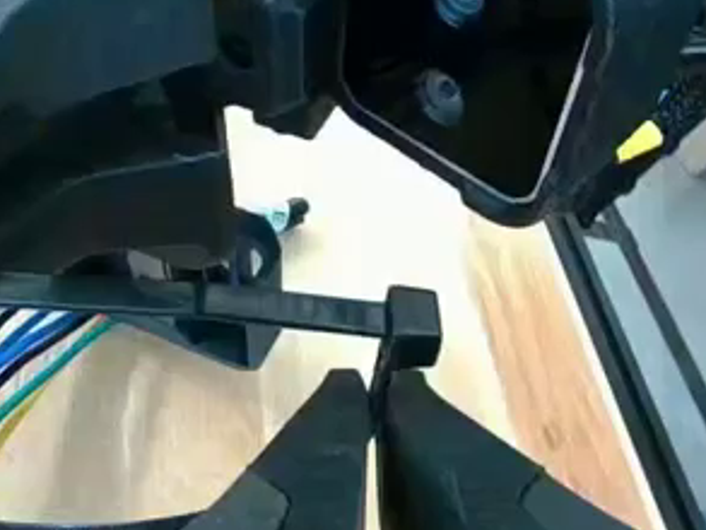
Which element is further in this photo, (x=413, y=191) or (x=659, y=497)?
(x=413, y=191)

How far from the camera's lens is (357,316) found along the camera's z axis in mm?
106

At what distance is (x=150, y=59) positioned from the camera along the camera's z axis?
0.101 m

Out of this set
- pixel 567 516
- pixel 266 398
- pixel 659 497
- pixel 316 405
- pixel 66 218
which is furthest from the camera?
pixel 659 497

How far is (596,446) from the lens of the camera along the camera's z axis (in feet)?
0.877

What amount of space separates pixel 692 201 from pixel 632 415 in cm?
240.0

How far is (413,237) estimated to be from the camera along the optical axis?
289mm

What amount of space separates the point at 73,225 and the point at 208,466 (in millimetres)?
99

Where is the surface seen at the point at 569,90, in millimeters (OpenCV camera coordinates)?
(30, -24, 112)

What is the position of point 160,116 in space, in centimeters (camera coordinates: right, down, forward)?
(-3.0, -2.3, 12.0)

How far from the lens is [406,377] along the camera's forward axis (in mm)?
103

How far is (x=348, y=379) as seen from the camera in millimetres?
101

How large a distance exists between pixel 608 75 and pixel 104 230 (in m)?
0.076

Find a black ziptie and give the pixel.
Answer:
(119, 304)

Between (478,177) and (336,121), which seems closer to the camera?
(478,177)

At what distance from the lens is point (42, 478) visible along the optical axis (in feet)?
0.563

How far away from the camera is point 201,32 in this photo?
4.01 inches

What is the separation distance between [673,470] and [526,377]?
0.061 metres
